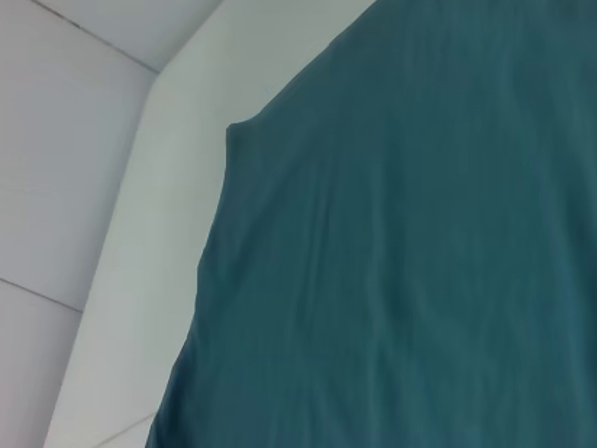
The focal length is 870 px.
Input: How much farther away does the point at (x=167, y=195) sit than the point at (x=497, y=305)?
(A) 12.1cm
(B) 57.9cm
(C) 26.4cm
Output: (B) 57.9cm
Input: Between the point at (x=44, y=19) and the point at (x=190, y=348), what's closest to the camera?
(A) the point at (x=190, y=348)
(B) the point at (x=44, y=19)
Output: (A) the point at (x=190, y=348)
Input: i need the depth for the point at (x=580, y=122)
(A) 11.8cm
(B) 22.8cm
(C) 84.7cm
(D) 43.9cm
Output: (D) 43.9cm
